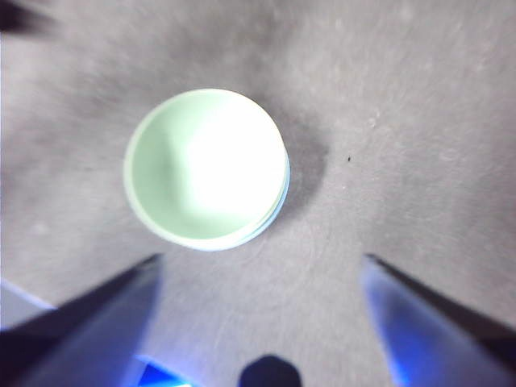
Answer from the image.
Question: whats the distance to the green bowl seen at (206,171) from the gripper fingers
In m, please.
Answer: 0.258

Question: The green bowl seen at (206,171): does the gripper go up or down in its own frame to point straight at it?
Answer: down

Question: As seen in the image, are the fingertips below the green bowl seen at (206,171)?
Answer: yes

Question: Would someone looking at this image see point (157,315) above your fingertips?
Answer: no

